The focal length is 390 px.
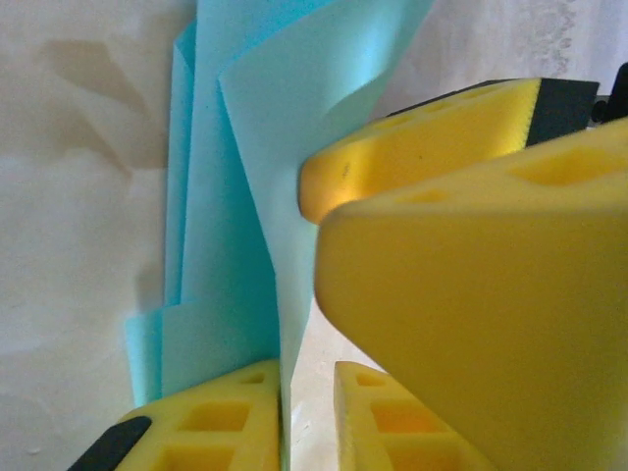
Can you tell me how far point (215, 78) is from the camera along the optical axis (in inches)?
2.76

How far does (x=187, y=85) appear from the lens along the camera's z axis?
69 millimetres

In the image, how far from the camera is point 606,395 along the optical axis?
0.03 metres

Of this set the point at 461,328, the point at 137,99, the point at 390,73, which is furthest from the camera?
the point at 390,73

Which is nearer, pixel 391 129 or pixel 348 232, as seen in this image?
pixel 348 232

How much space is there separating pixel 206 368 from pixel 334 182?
0.165 feet

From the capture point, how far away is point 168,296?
7.3 centimetres

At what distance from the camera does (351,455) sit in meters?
0.06

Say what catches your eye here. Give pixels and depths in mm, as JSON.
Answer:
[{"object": "paper", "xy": [235, 195], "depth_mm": 78}]

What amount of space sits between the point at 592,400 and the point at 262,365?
0.06 meters

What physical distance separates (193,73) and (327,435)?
11.3cm

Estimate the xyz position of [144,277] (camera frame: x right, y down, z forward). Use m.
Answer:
(-0.029, 0.007, 0.069)

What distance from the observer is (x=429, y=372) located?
0.04 metres

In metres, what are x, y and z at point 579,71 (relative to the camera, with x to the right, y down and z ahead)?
(0.297, -0.183, 0.417)

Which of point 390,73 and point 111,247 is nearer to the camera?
point 111,247

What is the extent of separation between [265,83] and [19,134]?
4.4 centimetres

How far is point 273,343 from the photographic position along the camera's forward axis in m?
0.09

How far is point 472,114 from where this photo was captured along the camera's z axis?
0.305 ft
